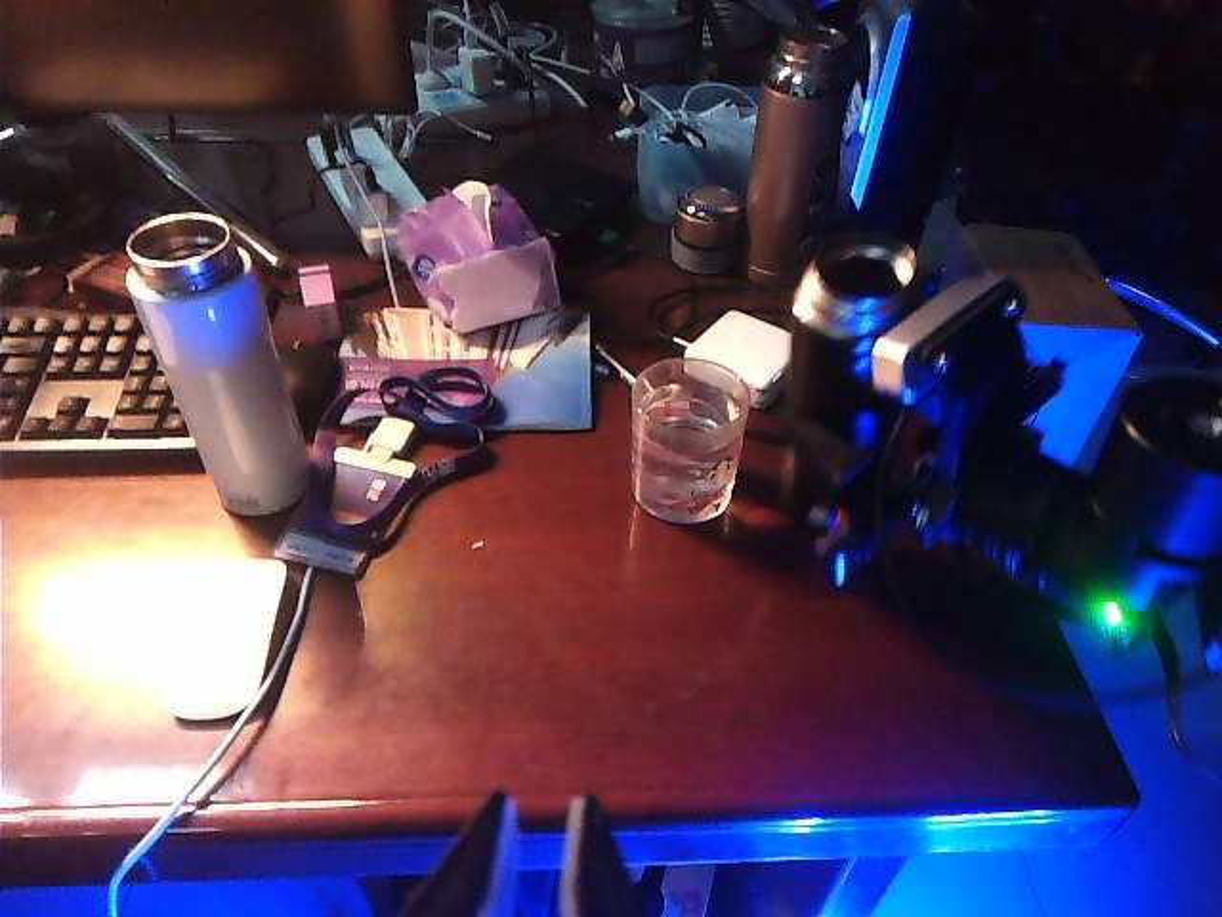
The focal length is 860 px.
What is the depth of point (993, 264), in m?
0.83
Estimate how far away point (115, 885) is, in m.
0.45
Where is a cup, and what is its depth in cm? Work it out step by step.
Location: (688, 442)
Endpoints: (672, 525), (696, 358)
Size in pixels = √((696 - 672)² + (525 - 358)²) = 169 px
Physical size ≈ 11.8 cm
Depth = focal length × physical size / size in pixels = 860 × 11.8 / 169 = 60.0 cm
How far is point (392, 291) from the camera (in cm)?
81.0
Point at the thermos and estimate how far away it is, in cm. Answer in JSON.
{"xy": [841, 373], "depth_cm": 42.4}
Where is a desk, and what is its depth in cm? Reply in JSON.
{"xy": [575, 667], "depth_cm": 53.0}
